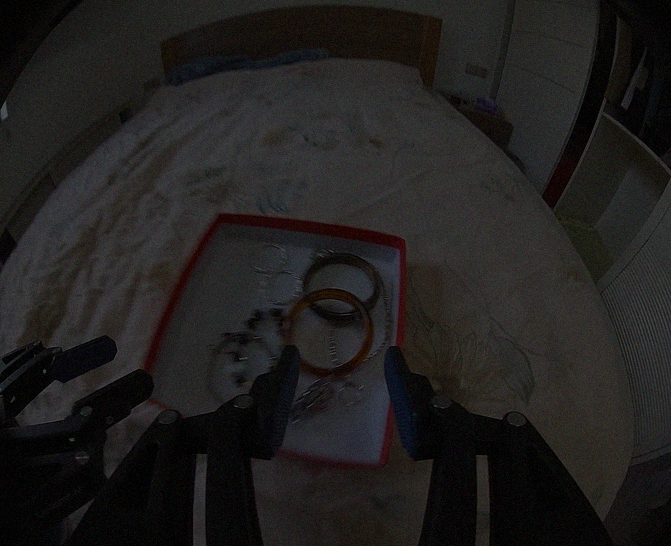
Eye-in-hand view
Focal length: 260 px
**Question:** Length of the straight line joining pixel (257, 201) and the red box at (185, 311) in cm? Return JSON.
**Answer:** {"answer_cm": 17.4}

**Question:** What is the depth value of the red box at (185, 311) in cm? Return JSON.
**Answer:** {"answer_cm": 22.1}

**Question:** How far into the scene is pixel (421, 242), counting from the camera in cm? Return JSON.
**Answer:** {"answer_cm": 28.2}

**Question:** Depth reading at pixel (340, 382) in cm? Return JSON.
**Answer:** {"answer_cm": 20.1}

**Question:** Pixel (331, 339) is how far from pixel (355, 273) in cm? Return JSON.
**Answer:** {"answer_cm": 7.3}

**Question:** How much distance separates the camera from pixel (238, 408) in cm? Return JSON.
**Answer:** {"answer_cm": 7.2}

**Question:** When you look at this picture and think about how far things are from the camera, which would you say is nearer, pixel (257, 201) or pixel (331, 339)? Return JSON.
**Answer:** {"answer": "pixel (331, 339)"}

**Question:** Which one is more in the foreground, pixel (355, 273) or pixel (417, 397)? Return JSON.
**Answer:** {"answer": "pixel (417, 397)"}

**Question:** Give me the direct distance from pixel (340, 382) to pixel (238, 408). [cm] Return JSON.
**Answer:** {"answer_cm": 13.9}

